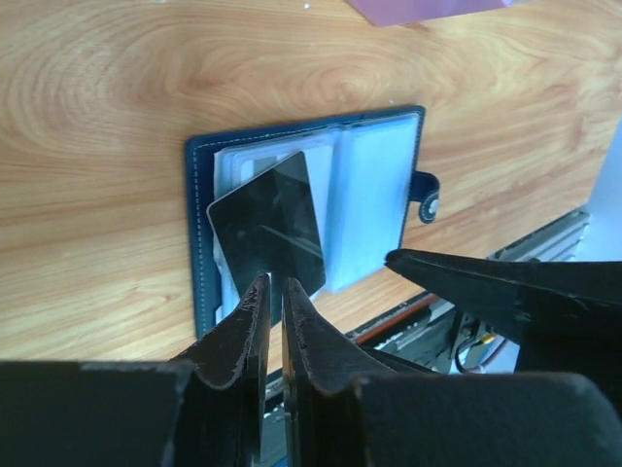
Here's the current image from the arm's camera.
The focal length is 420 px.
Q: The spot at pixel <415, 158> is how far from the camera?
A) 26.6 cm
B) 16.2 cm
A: A) 26.6 cm
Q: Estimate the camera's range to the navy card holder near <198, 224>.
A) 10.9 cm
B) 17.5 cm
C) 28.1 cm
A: B) 17.5 cm
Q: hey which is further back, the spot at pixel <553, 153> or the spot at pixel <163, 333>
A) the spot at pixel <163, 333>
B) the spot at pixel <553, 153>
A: B) the spot at pixel <553, 153>
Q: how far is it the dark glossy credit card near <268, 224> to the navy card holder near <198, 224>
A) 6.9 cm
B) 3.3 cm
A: B) 3.3 cm
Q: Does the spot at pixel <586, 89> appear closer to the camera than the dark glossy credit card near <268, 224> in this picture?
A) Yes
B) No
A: B) No
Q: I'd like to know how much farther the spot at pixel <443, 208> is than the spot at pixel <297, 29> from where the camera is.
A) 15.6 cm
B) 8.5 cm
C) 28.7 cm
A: A) 15.6 cm
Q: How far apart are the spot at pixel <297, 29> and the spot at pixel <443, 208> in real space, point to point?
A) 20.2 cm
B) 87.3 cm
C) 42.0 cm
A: A) 20.2 cm
